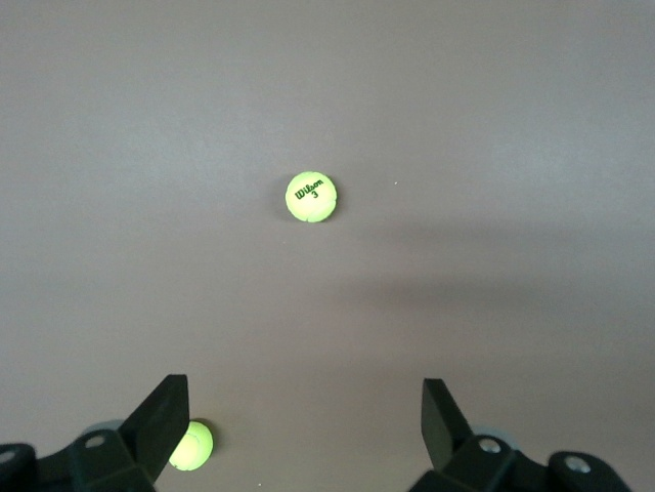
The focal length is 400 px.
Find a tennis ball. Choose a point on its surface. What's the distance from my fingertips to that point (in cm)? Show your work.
Where the fingertips would meet: at (305, 400), depth: about 16.4 cm
Tennis ball: at (310, 197), depth: about 51.8 cm
Forward = object depth - fingertip depth = 51.8 - 16.4 = 35.4 cm
Right of the fingertips: about -1.6 cm
Down from the fingertips: about -13.1 cm
Distance = sqrt(forward^2 + right^2 + down^2) = sqrt(35.4^2 + (-1.6)^2 + (-13.1)^2) = 37.8 cm
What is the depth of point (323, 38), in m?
0.546
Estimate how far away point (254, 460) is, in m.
0.642
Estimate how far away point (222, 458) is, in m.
0.641
